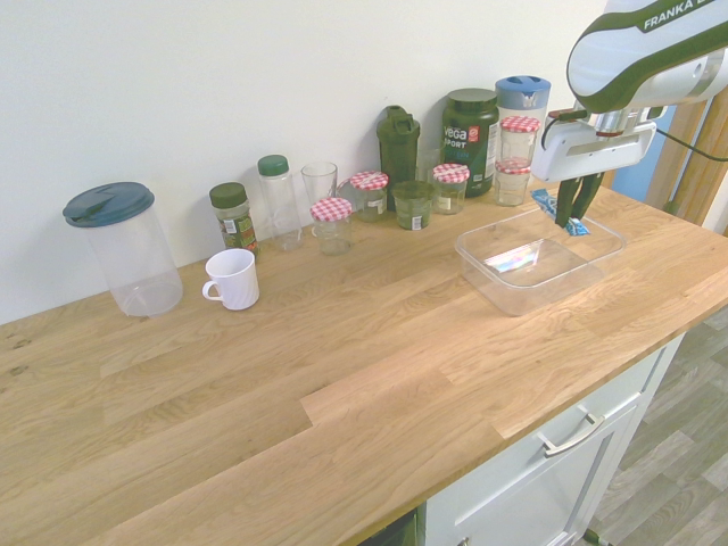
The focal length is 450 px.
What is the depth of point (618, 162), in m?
0.675
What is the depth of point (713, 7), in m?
0.368
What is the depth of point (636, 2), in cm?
52.0
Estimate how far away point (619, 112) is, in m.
0.587
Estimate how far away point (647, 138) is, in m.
0.666
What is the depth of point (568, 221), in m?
0.723
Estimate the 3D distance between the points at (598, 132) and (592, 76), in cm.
16.9
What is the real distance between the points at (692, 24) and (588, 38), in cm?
10.8
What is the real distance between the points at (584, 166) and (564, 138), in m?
0.073
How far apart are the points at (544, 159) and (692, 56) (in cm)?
23.3
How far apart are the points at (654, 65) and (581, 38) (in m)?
0.096
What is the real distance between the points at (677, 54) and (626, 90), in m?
0.060
